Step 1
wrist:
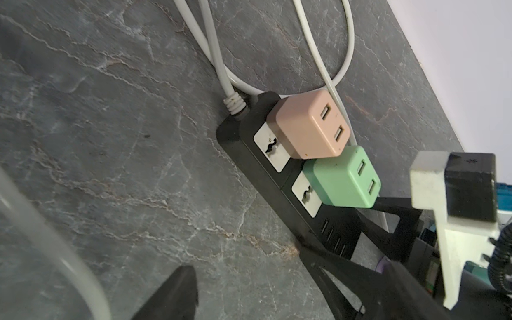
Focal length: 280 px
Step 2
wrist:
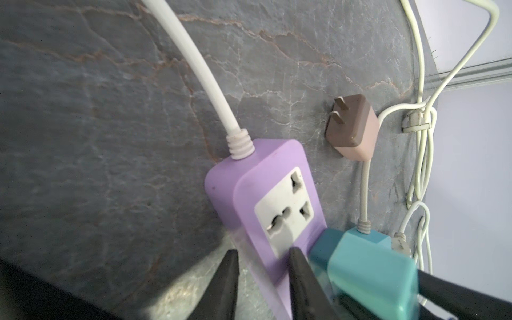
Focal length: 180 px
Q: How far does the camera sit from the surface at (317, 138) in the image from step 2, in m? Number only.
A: 0.156
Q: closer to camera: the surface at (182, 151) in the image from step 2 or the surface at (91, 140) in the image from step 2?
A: surface at (91, 140) in the image from step 2
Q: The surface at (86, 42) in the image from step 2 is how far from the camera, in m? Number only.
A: 0.067
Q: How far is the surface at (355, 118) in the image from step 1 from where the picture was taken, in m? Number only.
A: 0.321
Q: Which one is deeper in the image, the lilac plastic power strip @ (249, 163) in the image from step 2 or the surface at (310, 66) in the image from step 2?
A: surface at (310, 66) in the image from step 2
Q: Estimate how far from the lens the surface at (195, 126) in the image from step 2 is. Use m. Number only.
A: 0.093
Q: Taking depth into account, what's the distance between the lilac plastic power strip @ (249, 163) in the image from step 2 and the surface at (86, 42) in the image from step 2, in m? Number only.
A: 0.076
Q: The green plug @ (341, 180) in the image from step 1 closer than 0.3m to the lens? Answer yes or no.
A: yes
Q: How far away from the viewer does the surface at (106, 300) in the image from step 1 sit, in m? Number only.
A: 0.167
